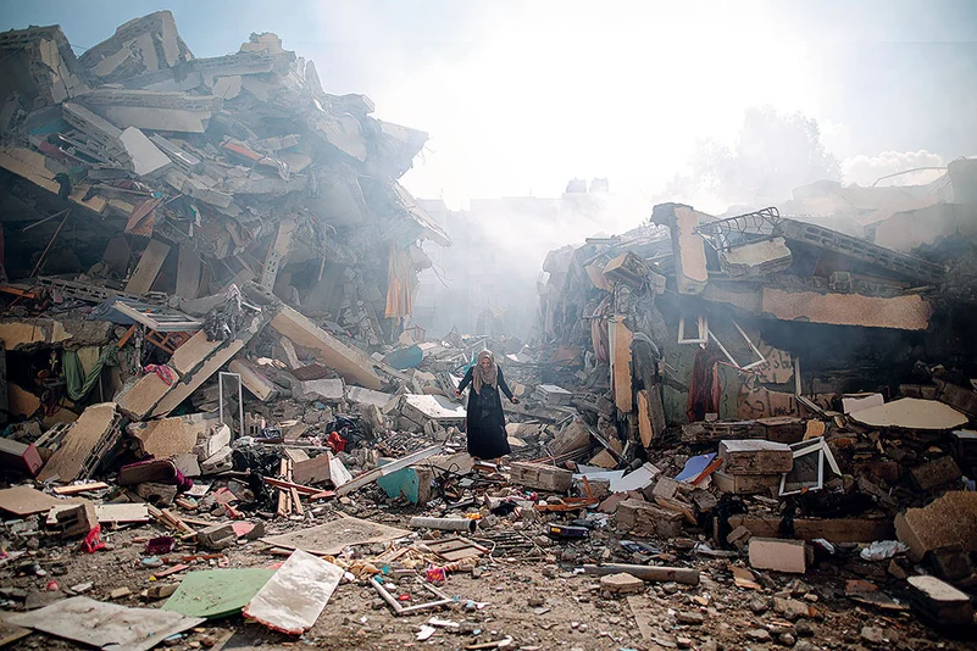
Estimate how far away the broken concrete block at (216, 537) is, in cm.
464.8
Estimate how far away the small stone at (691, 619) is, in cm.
342.2
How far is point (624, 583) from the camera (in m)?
3.879
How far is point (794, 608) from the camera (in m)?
3.574
